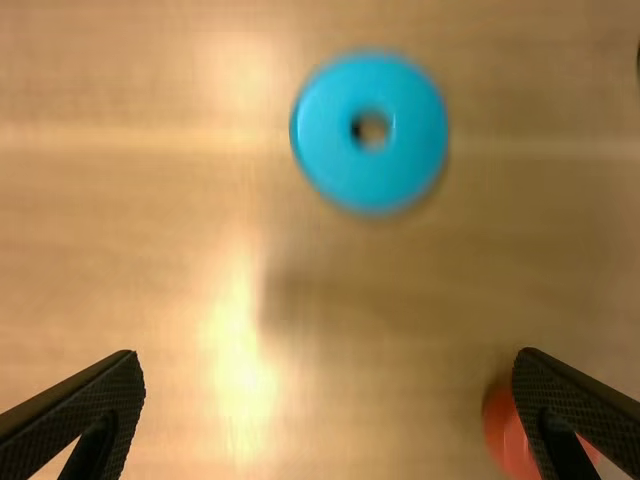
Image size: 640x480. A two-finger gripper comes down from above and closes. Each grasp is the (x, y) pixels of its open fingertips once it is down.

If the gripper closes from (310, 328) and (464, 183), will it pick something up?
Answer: No

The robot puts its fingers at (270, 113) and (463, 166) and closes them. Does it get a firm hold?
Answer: Yes

